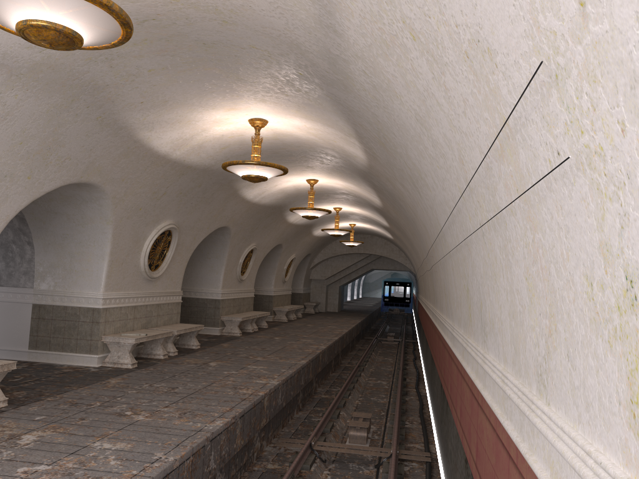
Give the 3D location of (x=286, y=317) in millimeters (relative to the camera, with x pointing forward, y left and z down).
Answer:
(22290, 1320, 3129)

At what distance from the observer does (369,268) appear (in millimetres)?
29619

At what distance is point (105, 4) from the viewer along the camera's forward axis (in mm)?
3377

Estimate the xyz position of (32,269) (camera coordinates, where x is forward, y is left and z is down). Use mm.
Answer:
(9568, 4958, 523)

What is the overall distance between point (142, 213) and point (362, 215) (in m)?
10.4

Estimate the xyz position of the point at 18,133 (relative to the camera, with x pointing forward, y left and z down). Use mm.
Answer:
(6171, 3358, -1186)

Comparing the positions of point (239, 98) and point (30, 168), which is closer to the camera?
point (30, 168)

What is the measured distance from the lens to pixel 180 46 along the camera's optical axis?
5.81 meters

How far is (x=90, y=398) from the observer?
6970 mm

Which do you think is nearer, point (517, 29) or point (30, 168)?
point (517, 29)

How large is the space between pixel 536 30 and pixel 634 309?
0.70 metres

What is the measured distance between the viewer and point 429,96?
3.12 m

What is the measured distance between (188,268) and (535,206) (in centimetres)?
1427

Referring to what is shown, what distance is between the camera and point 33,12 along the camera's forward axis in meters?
3.35

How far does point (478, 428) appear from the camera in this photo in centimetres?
377

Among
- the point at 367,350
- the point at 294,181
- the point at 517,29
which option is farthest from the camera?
the point at 367,350

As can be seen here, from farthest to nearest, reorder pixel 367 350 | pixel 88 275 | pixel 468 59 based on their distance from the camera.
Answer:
pixel 367 350
pixel 88 275
pixel 468 59

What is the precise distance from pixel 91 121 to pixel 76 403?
3.45 metres

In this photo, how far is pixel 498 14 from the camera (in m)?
1.59

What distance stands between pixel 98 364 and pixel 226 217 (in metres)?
5.10

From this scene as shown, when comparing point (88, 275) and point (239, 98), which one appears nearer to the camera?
point (239, 98)

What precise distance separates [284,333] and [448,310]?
10.4 m

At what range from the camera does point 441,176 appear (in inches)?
162
